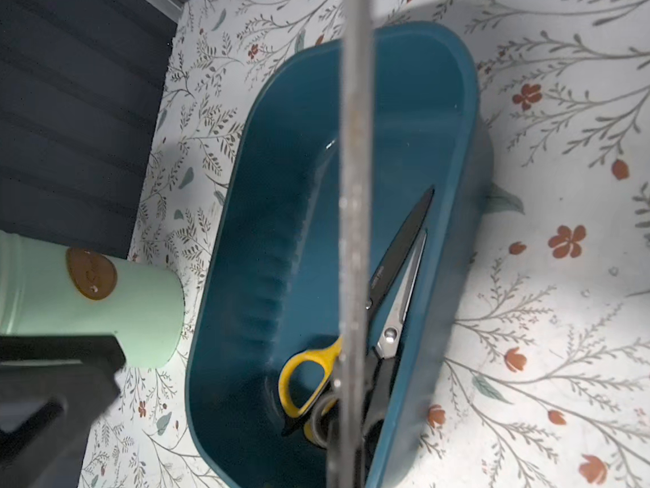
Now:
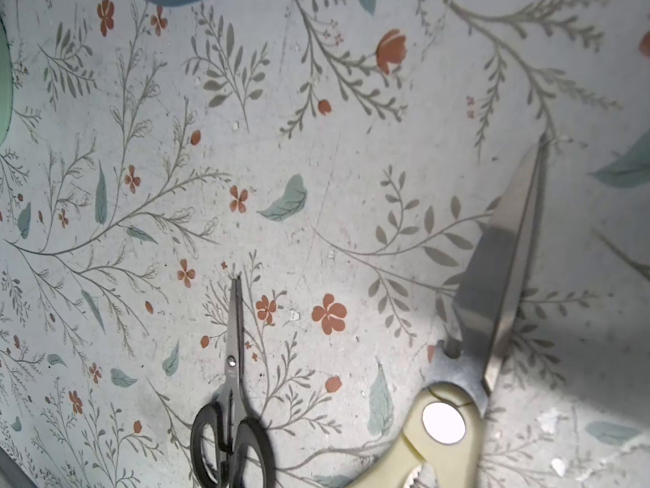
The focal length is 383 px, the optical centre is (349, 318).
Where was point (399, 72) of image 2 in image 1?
[442, 428]
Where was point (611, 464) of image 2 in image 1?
out of view
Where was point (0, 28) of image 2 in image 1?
[182, 302]
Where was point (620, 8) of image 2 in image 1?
[568, 442]
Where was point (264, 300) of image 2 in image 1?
out of view
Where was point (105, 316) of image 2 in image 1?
out of view
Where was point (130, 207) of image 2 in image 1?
hidden
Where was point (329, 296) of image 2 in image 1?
out of view
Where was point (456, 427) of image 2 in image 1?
out of view
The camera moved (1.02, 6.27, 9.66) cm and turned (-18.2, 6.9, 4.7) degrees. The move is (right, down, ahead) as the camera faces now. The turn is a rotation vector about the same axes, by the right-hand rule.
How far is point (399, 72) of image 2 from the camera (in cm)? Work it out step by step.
Same point in image 1: (442, 428)
Lens distortion: small, but non-square pixels can throw off triangulation
Depth ≈ 13.2 cm
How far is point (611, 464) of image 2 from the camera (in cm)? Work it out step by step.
Same point in image 1: out of view, so can't triangulate
Depth ≈ 12.0 cm
